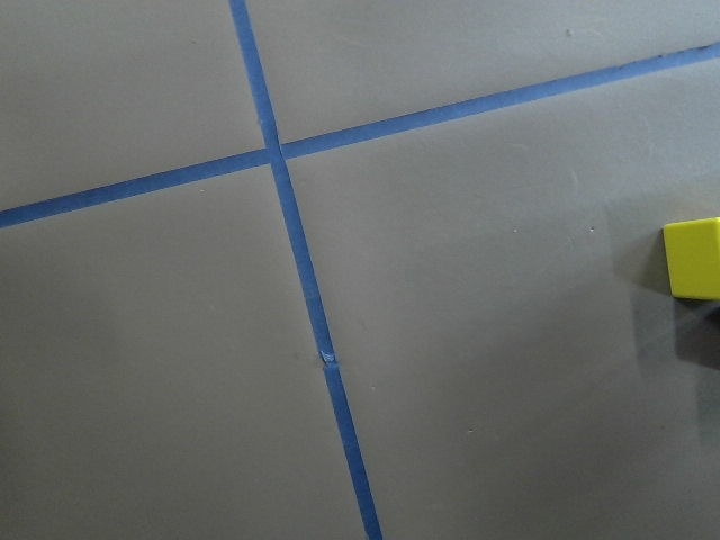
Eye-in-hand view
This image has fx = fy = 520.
- how far away is point (x=231, y=90) from the camera in this shot
Answer in inches.
- About 13 inches from the camera.
- Depth estimate for point (x=284, y=28), please. Answer in inches.
- Depth: 13 inches.
- What distance separates point (x=69, y=57) from the camera? Answer in inches.
- It's 13 inches away.
- So how far away from us is point (x=323, y=305) in this picture? Answer in inches.
- Estimated at 13 inches.
- What distance separates point (x=376, y=331) from the camera? Answer in inches.
- That's 13 inches.
